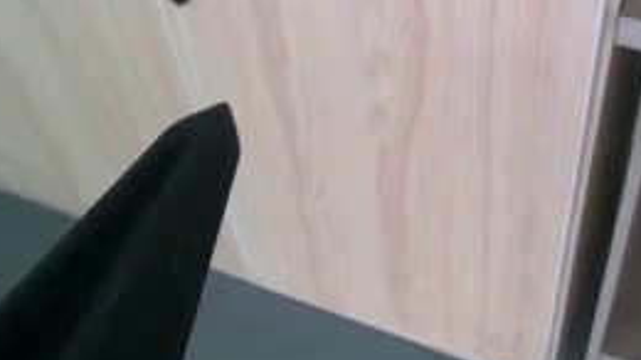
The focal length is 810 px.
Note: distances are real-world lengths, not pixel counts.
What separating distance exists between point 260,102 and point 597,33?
359mm

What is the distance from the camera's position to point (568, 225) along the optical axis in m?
0.731

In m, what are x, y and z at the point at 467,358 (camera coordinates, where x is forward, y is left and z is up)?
(1.004, -0.185, -0.227)

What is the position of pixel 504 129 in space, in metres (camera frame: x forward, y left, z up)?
(0.679, -0.158, 0.042)

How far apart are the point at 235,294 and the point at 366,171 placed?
432 millimetres

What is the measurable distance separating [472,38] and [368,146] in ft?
0.629

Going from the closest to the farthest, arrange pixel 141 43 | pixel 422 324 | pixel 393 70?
pixel 393 70 < pixel 141 43 < pixel 422 324

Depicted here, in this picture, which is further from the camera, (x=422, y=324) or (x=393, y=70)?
(x=422, y=324)

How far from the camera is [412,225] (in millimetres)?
845

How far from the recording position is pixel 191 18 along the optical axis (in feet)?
2.530

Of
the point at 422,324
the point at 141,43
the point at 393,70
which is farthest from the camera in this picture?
the point at 422,324

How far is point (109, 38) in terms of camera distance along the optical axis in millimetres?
858

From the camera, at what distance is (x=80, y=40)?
2.899ft

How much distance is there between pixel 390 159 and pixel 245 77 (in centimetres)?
15.9

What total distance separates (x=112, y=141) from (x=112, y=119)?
4.7 centimetres

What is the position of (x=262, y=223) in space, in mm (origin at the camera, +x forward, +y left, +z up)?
(985, 64, -53)

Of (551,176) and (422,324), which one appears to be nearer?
(551,176)

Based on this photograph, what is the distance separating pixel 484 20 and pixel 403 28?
0.075 meters

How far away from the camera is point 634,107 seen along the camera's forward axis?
2.354 feet

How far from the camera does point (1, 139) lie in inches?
45.34

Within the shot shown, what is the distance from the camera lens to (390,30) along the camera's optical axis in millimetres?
659

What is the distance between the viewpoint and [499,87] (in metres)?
0.646
